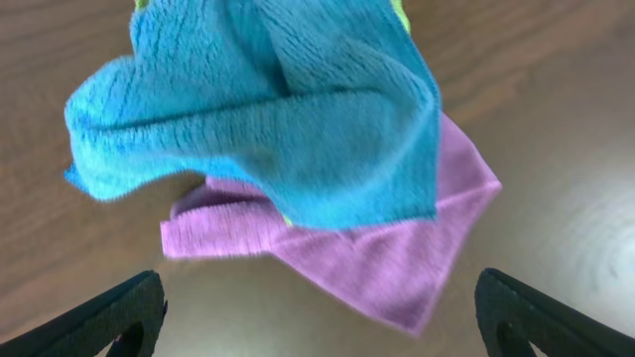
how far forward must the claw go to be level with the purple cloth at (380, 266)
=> 0.127 m
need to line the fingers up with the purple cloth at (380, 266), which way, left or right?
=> Right
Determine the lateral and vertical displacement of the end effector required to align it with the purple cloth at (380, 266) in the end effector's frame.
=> Right by 0.050 m, down by 0.095 m
